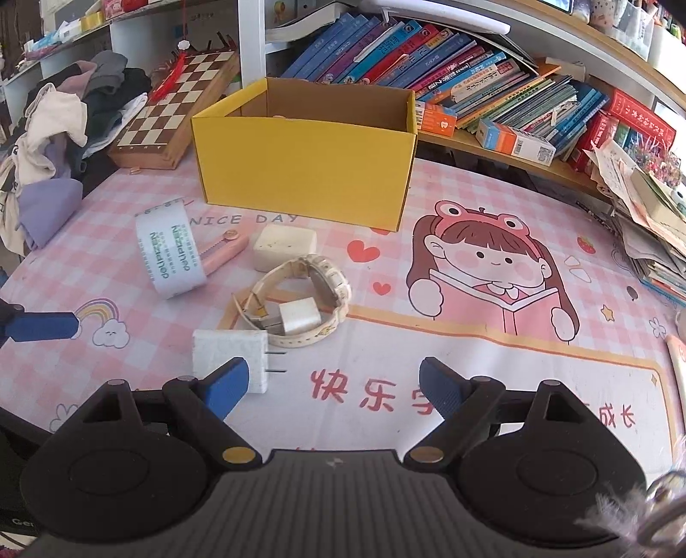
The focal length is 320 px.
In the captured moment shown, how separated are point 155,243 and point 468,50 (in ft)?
1.82

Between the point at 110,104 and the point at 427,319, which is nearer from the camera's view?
the point at 427,319

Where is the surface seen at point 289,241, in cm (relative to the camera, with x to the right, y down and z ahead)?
(-4.0, -4.2, 29.3)

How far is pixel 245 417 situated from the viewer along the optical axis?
0.21 meters

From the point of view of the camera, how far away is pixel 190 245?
0.23m

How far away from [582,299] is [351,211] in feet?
0.98

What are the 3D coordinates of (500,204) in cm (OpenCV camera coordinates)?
(24.9, -12.1, 41.9)

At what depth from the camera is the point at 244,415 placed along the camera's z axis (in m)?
0.21

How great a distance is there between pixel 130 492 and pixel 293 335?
200mm

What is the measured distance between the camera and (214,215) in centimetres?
36.3

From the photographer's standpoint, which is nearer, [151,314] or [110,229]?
[151,314]

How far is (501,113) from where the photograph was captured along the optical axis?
46.5cm

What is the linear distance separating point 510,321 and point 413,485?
278mm

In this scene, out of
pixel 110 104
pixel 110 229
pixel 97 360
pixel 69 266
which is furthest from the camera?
pixel 110 104

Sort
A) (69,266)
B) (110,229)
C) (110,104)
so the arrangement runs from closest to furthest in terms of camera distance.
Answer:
(69,266) < (110,229) < (110,104)

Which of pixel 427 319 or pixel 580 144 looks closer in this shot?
pixel 427 319

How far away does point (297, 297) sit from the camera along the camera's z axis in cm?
28.5

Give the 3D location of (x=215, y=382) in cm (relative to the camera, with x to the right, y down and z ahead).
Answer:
(-3.9, 3.2, 9.7)

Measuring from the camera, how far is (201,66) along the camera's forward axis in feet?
1.53

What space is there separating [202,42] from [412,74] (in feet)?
2.02

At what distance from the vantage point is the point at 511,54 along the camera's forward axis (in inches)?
14.66

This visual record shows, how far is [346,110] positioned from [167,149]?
11.18 inches

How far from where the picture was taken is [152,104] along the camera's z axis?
444 millimetres
